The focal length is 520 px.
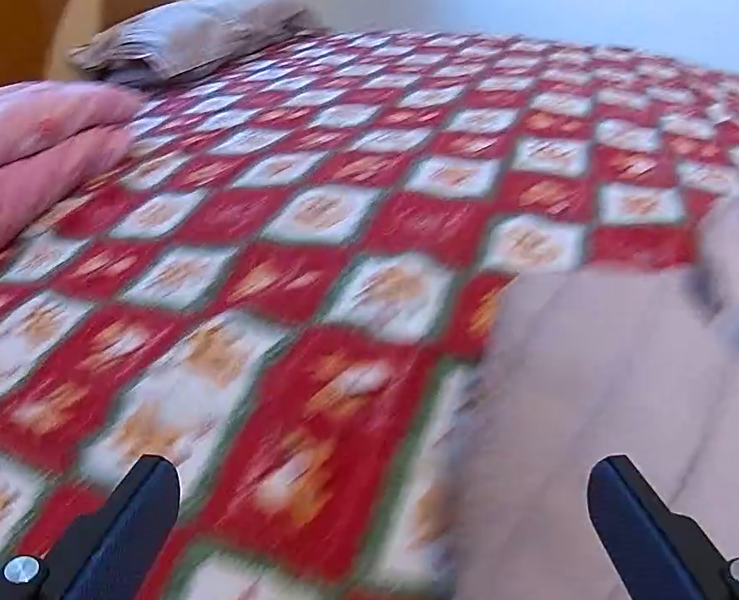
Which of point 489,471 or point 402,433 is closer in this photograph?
point 489,471

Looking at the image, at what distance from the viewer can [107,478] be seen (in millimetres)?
260

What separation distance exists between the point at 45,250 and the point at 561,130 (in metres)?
0.62

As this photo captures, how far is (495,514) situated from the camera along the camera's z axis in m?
0.20

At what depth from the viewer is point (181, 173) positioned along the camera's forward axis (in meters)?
0.59

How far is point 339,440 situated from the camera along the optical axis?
0.903 feet

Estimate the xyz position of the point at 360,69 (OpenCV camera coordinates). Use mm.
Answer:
(-19, -437, 923)

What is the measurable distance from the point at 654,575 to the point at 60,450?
0.32m

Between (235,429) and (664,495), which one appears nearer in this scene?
(664,495)

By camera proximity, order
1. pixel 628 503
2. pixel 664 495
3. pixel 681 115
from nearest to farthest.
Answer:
pixel 628 503 → pixel 664 495 → pixel 681 115

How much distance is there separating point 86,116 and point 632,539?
0.74 m

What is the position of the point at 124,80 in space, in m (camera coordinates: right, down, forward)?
(-0.564, -0.504, 1.027)

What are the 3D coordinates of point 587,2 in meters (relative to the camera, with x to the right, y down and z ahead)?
(0.803, -1.116, 1.597)

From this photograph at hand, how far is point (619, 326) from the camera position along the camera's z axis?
10.35 inches

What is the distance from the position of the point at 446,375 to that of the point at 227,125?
56.8cm

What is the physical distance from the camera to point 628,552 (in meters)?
0.08

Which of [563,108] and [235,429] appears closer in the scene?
[235,429]

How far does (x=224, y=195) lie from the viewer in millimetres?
526

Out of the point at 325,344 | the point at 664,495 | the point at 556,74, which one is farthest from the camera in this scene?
the point at 556,74

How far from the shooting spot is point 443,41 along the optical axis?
110.3cm

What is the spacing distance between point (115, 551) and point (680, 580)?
95mm

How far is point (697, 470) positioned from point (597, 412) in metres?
0.05

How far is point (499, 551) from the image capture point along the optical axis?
18.3cm
